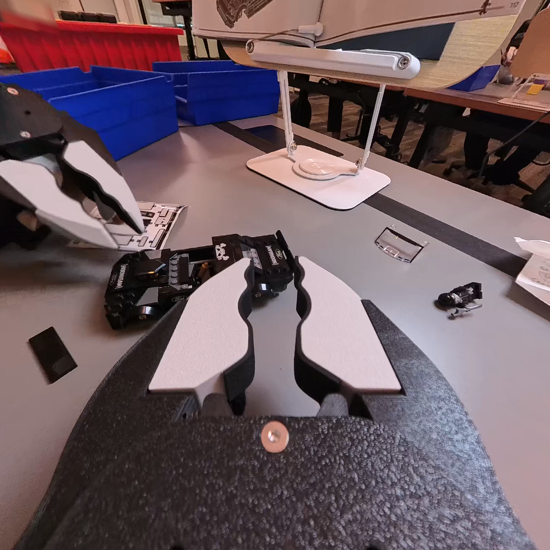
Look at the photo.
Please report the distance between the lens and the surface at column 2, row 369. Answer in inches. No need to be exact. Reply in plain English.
About 7 inches.

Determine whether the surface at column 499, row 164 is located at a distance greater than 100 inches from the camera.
No

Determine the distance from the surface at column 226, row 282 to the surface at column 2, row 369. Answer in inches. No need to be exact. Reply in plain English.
Close to 8 inches.

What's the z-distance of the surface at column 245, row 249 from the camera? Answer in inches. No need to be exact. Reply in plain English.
Somewhere near 9 inches.

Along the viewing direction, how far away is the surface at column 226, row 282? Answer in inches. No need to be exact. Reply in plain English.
I'd estimate 4 inches.

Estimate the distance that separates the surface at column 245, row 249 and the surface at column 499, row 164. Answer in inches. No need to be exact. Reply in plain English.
88 inches or so.

